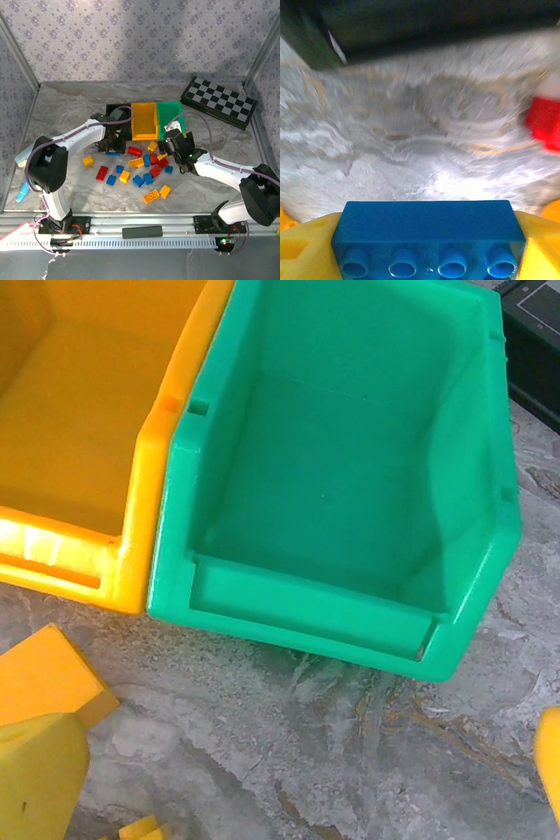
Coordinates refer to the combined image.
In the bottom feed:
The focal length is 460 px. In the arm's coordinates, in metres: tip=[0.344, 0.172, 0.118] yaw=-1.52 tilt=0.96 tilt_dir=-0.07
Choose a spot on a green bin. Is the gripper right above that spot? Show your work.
Green bin: pixel (340, 501)
Going straight down, the gripper lands at: (270, 772)
Offset right in the image ≈ 0.033 m
Offset up in the image ≈ 0.128 m
Image right, in the arm's axes = (cos(yaw), sin(yaw)) = (cos(-1.52), sin(-1.52)) = (0.051, -0.999)
Image up, in the arm's axes = (-sin(yaw), cos(yaw)) = (0.999, 0.051)
Move = offset right * image right + offset up * image up = 0.033 * (0.051, -0.999) + 0.128 * (0.999, 0.051) = (0.130, -0.026) m
New position = tip + move = (0.344, 0.172) + (0.130, -0.026) = (0.474, 0.146) m
Distance to move = sqrt(0.130^2 + (-0.026)^2) = 0.133 m
Lined up (within 0.02 m)? 0.133 >= 0.02, so no
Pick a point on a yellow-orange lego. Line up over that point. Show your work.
Yellow-orange lego: pixel (26, 682)
Going straight down, the gripper lands at: (270, 772)
Offset right in the image ≈ -0.085 m
Offset up in the image ≈ 0.023 m
Image right, in the arm's axes = (cos(yaw), sin(yaw)) = (cos(-1.52), sin(-1.52)) = (0.051, -0.999)
Image up, in the arm's axes = (-sin(yaw), cos(yaw)) = (0.999, 0.051)
Move = offset right * image right + offset up * image up = -0.085 * (0.051, -0.999) + 0.023 * (0.999, 0.051) = (0.019, 0.086) m
New position = tip + move = (0.344, 0.172) + (0.019, 0.086) = (0.363, 0.258) m
Distance to move = sqrt(0.019^2 + 0.086^2) = 0.088 m
Lined up before moving (within 0.02 m)? 0.088 >= 0.02, so no
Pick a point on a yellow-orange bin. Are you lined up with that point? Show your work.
Yellow-orange bin: pixel (61, 443)
Going straight down, the gripper lands at: (270, 772)
Offset right in the image ≈ -0.109 m
Offset up in the image ≈ 0.145 m
Image right, in the arm's axes = (cos(yaw), sin(yaw)) = (cos(-1.52), sin(-1.52)) = (0.051, -0.999)
Image up, in the arm's axes = (-sin(yaw), cos(yaw)) = (0.999, 0.051)
Move = offset right * image right + offset up * image up = -0.109 * (0.051, -0.999) + 0.145 * (0.999, 0.051) = (0.139, 0.116) m
New position = tip + move = (0.344, 0.172) + (0.139, 0.116) = (0.483, 0.288) m
Distance to move = sqrt(0.139^2 + 0.116^2) = 0.181 m
Lined up (within 0.02 m)? 0.181 >= 0.02, so no
